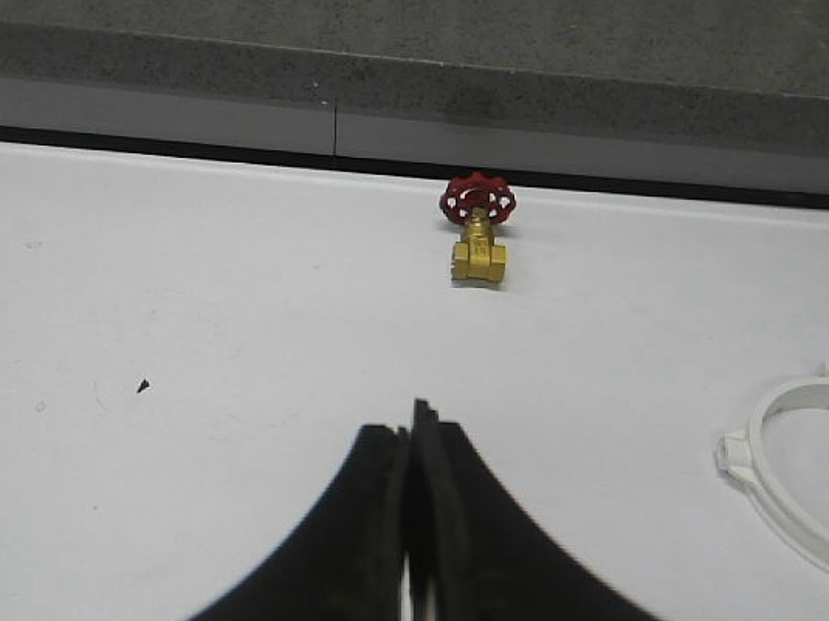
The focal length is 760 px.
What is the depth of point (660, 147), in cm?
57.0
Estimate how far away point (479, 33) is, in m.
0.570
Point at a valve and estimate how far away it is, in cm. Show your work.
Position in the image: (476, 202)
Edge pixels: (474, 277), (479, 172)
Apparent span = sqrt((479 - 474)^2 + (277 - 172)^2) = 105 px
Physical span ≈ 7.4 cm
Depth = focal length * physical span / apparent span = 760 * 7.4 / 105 = 53.6 cm
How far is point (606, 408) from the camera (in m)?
0.433
